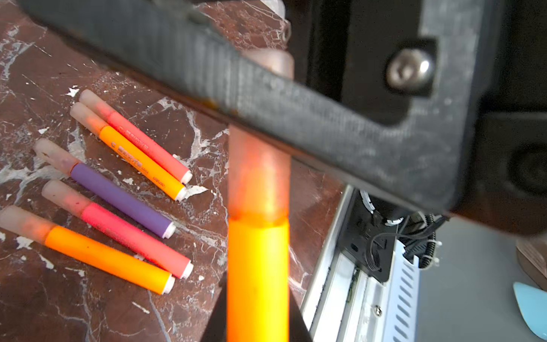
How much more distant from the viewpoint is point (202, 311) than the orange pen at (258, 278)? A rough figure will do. Point (202, 311) sits 6 inches further back.
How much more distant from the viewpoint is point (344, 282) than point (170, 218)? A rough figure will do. Point (344, 282) sits 2 inches further back.
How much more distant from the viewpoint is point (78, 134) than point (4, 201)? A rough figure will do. Point (78, 134) sits 2 inches further back.
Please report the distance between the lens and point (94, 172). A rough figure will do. Its depth is about 8 inches.
